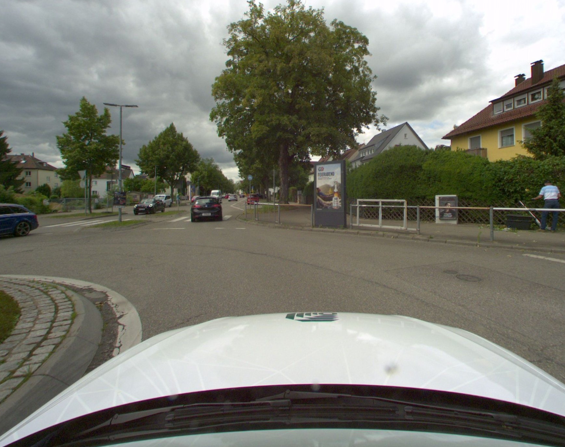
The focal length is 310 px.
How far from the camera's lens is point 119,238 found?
39.5 feet

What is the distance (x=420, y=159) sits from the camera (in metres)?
12.8

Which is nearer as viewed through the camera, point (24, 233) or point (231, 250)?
point (231, 250)

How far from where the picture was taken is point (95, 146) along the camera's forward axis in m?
26.2

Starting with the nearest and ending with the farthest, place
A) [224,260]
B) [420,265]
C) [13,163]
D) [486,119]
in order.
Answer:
[420,265], [224,260], [486,119], [13,163]

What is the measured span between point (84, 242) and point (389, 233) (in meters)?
10.5

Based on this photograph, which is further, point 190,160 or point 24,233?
point 190,160

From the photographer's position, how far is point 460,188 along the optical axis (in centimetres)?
1175

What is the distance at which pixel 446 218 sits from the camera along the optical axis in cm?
1173

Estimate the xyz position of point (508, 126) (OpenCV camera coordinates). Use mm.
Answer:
(17879, -7517, 22794)

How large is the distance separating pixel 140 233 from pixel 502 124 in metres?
26.8

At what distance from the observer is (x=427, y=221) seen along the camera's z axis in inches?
498

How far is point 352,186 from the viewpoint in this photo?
52.1ft

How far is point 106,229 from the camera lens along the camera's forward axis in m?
15.2

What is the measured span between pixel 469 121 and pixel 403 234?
25.0 metres

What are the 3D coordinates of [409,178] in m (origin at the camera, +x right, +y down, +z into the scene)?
(5.51, -1.91, 13.07)

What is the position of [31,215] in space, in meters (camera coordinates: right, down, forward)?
(-10.85, -0.41, 14.71)

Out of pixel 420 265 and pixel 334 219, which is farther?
pixel 334 219

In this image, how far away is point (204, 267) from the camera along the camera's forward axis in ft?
22.9

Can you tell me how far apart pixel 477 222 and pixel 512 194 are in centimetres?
159

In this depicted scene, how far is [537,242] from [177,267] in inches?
349

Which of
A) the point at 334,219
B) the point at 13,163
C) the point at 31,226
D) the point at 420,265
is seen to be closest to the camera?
the point at 420,265

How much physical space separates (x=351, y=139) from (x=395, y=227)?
13.6m
